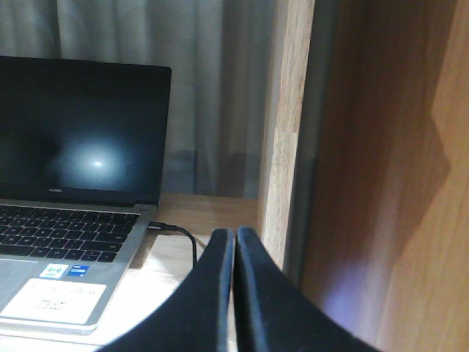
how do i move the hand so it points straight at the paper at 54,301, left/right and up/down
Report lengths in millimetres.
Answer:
Left: 172 mm / down: 181 mm
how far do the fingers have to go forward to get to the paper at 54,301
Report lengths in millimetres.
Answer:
183 mm
